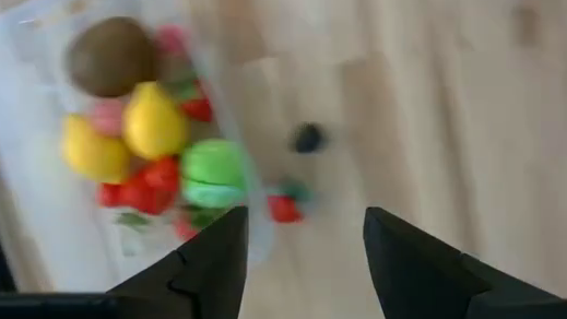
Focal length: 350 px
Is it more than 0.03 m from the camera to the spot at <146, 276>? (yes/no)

yes

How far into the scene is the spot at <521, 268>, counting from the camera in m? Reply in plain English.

Approximately 0.291 m.

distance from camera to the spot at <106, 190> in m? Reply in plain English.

Approximately 0.268 m.

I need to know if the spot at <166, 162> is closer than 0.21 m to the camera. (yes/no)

no

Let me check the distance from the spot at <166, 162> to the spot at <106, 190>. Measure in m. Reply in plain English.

My estimate is 0.052 m.

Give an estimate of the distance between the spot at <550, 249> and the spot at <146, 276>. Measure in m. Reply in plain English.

Close to 0.337 m.

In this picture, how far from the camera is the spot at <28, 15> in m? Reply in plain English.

About 0.287 m from the camera.

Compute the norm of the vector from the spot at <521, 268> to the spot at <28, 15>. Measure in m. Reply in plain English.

The distance is about 0.456 m.

